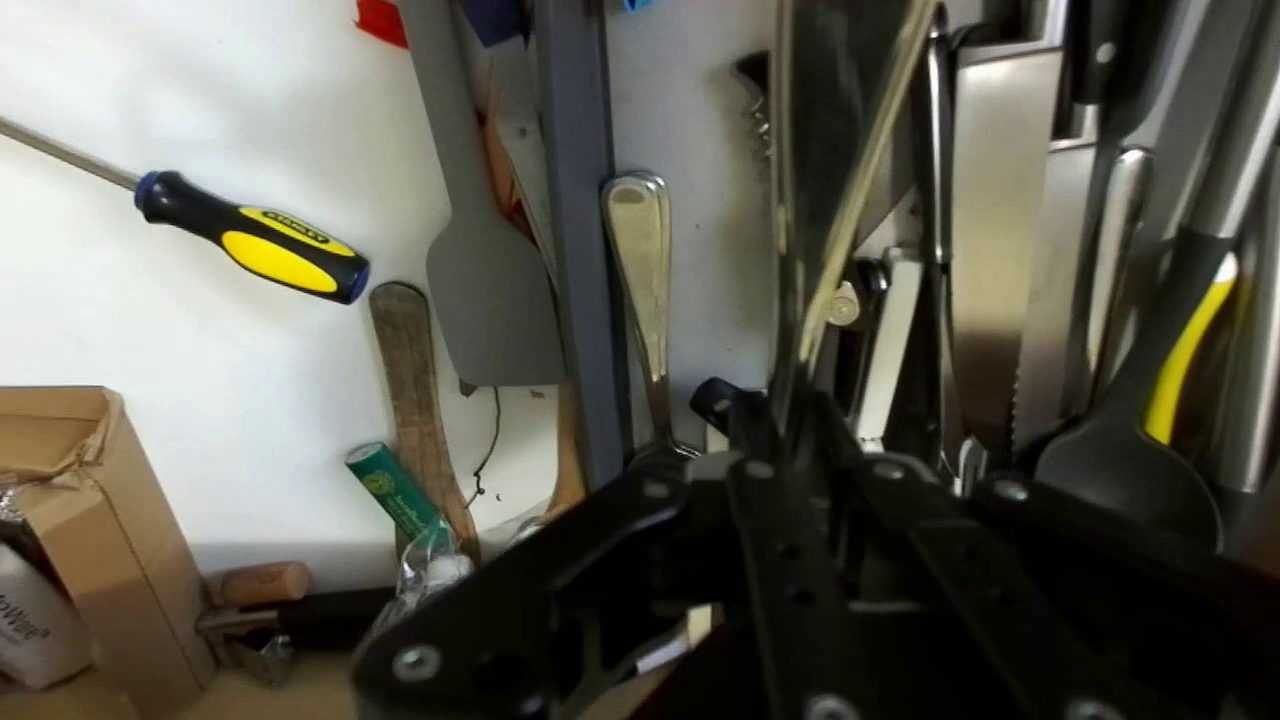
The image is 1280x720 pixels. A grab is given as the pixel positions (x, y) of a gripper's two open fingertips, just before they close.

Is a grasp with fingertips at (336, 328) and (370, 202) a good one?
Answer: Yes

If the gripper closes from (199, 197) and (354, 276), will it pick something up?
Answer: No

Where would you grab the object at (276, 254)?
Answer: [[242, 161], [311, 307]]

